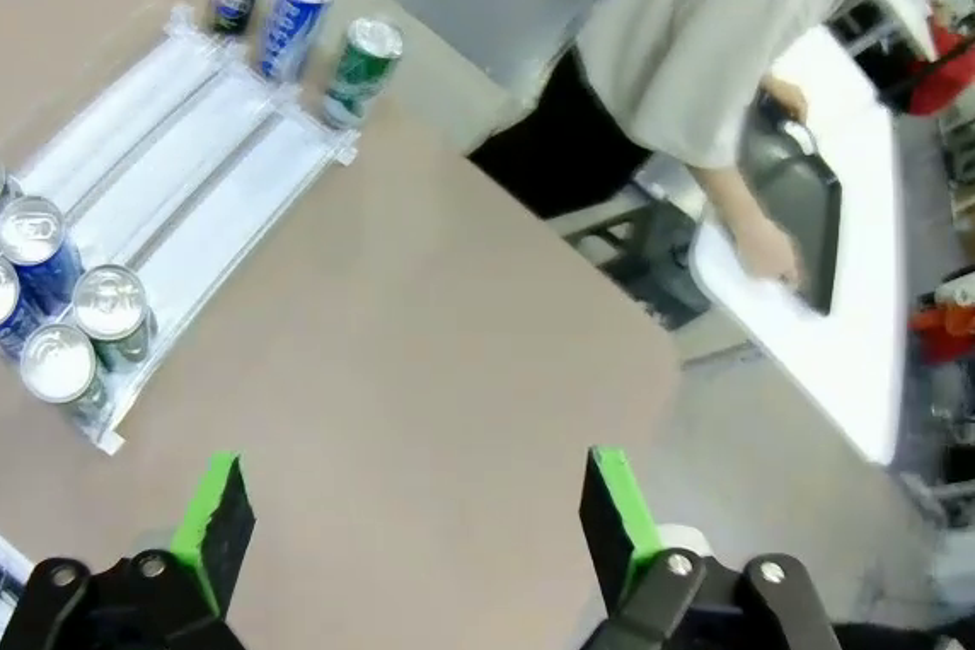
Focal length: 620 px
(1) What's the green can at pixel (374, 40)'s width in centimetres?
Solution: 4.5 centimetres
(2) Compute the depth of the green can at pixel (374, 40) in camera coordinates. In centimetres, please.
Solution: 53.6 centimetres
